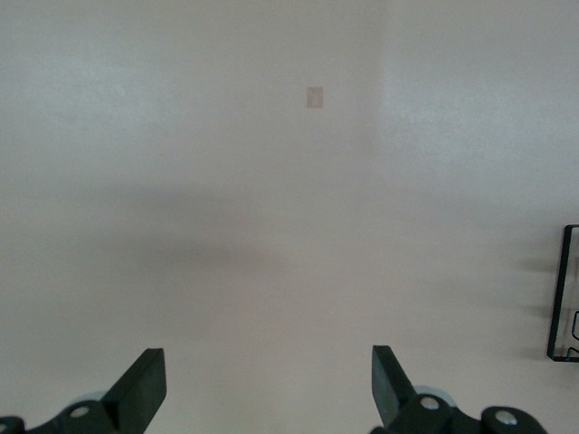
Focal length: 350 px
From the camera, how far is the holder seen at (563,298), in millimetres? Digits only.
552

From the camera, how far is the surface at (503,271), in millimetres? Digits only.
552

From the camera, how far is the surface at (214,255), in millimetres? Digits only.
573

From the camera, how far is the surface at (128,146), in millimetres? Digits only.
548

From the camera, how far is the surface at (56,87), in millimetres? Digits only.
537

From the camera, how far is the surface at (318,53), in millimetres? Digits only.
507

